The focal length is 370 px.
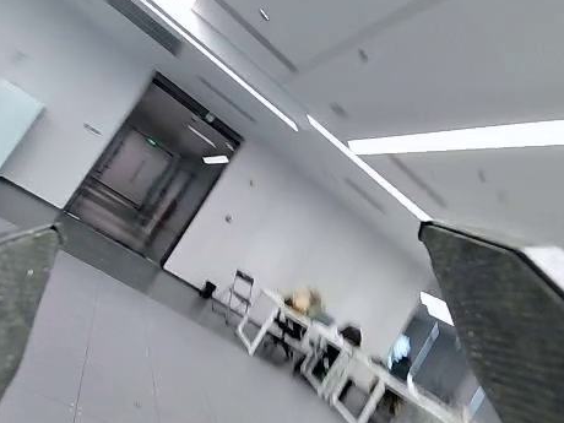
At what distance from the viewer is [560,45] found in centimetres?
209.7

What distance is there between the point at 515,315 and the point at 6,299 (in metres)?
0.10

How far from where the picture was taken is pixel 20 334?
78 mm

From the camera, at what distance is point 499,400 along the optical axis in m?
0.08

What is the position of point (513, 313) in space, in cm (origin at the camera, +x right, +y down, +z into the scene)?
(4.1, 1.8, 6.9)

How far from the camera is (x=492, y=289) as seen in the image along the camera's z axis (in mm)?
73

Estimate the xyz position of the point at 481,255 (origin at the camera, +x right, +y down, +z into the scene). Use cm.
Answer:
(3.9, 0.9, 7.5)

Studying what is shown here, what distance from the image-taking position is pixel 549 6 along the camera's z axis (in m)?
1.95

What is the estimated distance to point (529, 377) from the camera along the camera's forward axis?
0.07 m

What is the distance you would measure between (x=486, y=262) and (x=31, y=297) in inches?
3.82

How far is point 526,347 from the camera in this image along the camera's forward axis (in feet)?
0.22

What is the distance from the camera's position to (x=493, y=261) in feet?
0.23

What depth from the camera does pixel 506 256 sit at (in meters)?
0.07

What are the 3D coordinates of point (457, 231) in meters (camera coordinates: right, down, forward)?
(0.038, 0.004, 0.083)
